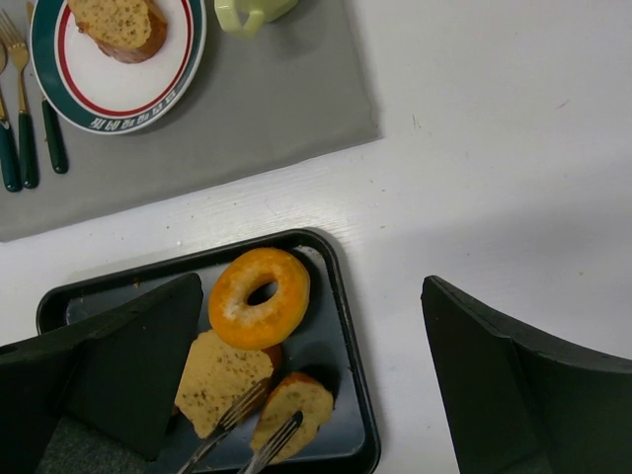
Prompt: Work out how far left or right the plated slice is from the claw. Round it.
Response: To line the gripper up with the plated slice, it needs to move 20 cm left.

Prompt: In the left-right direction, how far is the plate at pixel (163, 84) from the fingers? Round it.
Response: The left-right offset of the plate with respect to the end effector is 16 cm left.

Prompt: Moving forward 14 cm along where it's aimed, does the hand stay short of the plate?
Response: Yep.

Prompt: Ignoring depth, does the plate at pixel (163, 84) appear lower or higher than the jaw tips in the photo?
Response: The plate at pixel (163, 84) is higher in the photo.

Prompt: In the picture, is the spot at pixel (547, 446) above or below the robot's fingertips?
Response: In the picture, the spot at pixel (547, 446) is below the robot's fingertips.

